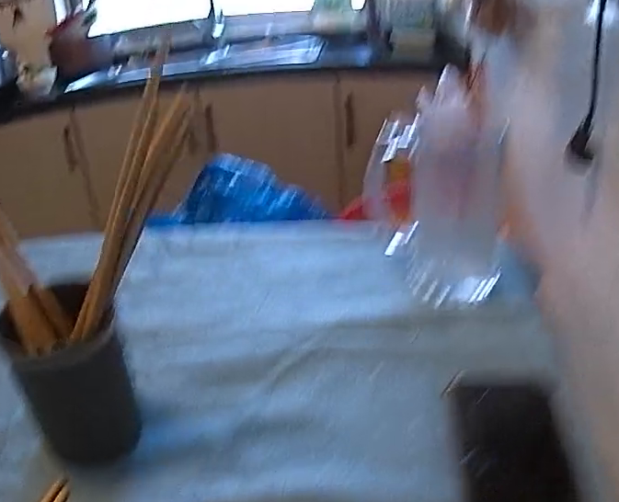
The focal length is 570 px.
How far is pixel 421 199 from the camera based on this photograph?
480mm

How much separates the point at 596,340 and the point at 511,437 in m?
0.36

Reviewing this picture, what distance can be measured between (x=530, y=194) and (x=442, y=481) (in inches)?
27.99

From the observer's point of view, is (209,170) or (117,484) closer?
(117,484)

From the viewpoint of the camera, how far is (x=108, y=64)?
1.86 metres

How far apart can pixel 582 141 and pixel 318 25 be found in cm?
147.5

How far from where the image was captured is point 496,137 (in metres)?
0.44

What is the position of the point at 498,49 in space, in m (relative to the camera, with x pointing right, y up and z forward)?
(0.383, 0.435, 1.079)

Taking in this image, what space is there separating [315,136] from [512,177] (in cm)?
62.0

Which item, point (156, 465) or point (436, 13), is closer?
point (156, 465)

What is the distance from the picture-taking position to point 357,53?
1.54m

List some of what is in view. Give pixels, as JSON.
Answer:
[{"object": "clear glass", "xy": [452, 252]}]

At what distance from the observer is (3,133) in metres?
1.53

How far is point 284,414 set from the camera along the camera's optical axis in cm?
37.3

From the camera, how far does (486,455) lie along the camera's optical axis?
32.1 cm

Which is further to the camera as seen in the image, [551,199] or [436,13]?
[436,13]

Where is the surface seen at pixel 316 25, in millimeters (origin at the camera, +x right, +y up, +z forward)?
(33, 809, 1895)

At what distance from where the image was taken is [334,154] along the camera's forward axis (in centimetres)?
151.6
